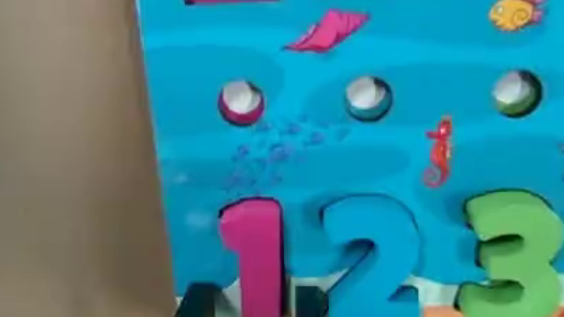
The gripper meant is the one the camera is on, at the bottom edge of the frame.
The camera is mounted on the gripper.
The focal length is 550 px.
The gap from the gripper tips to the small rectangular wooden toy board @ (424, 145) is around 6.7 centimeters.
